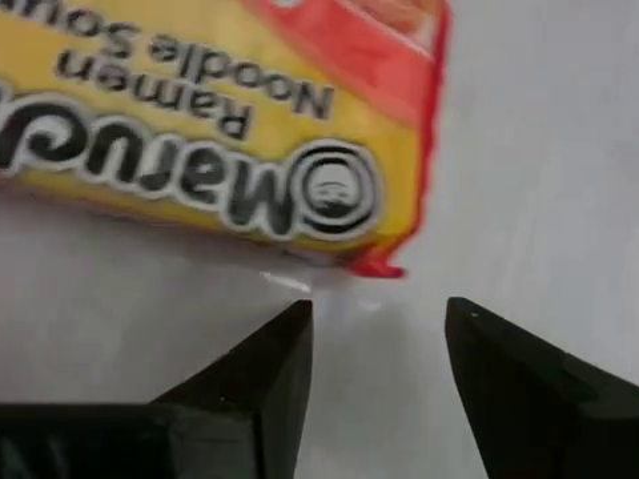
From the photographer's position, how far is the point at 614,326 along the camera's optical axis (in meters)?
0.139

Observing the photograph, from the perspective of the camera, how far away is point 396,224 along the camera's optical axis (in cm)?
9.7

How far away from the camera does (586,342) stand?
0.442 feet

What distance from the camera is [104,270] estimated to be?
0.104 metres

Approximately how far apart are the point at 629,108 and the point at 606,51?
24 mm

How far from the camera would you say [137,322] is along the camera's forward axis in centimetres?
10.4

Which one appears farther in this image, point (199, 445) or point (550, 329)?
point (550, 329)

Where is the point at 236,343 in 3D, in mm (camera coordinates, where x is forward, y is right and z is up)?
(109, -21, -26)

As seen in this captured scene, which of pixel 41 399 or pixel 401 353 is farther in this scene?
pixel 401 353

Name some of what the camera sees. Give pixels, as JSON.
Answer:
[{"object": "red packet", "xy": [175, 127]}]

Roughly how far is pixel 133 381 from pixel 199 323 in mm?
19

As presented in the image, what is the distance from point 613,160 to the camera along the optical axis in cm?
15.1

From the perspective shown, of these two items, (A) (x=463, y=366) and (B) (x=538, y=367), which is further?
(A) (x=463, y=366)

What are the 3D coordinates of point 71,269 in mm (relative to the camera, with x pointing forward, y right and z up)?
(103, -58, -7)

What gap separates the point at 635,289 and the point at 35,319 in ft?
0.588

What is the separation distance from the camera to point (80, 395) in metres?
0.099

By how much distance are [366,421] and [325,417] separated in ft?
0.038

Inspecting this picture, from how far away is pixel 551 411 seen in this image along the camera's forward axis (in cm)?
6.1
